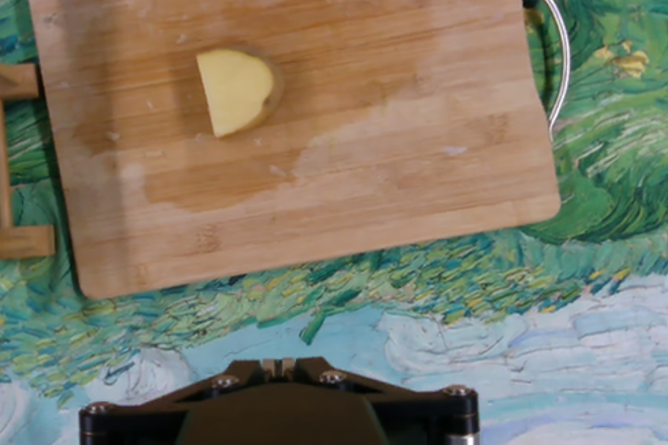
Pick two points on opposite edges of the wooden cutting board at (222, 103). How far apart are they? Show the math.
Real size ≈ 33.1 cm
Edges: (53, 132), (527, 52)
Size in pixels = √((527 - 53)² + (132 - 52)²) = 481 px
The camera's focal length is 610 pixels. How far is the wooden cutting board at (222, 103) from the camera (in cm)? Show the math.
Distance = focal length × real size / size in pixels = 610 × 33.1 / 481 = 42.0 cm
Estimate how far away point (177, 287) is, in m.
0.440
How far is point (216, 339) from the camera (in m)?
0.441
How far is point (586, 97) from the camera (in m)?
0.438
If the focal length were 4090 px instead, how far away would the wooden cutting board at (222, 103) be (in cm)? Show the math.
Distance = focal length × real size / size in pixels = 4090 × 33.1 / 481 = 281.5 cm
